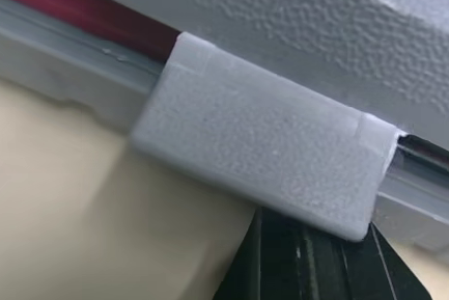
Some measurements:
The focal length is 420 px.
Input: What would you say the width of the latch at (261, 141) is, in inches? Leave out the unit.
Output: 0.7
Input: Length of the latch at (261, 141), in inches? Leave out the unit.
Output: 1.4
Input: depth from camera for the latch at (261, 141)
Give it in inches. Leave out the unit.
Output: 2.4
